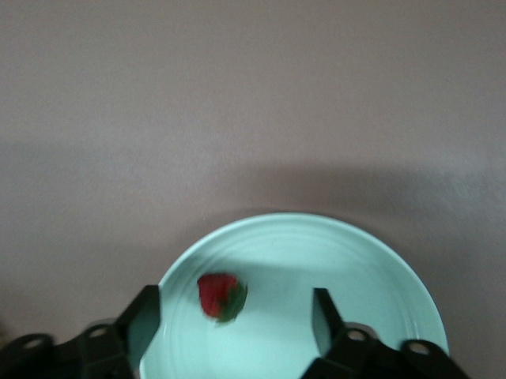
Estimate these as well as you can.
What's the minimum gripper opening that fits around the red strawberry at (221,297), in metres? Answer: 0.031 m
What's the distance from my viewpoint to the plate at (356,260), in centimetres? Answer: Somewhere near 20.7 cm.
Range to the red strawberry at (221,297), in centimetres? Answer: I'd estimate 19.9 cm.
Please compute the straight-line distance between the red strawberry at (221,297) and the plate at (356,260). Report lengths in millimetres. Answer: Estimated: 93 mm.
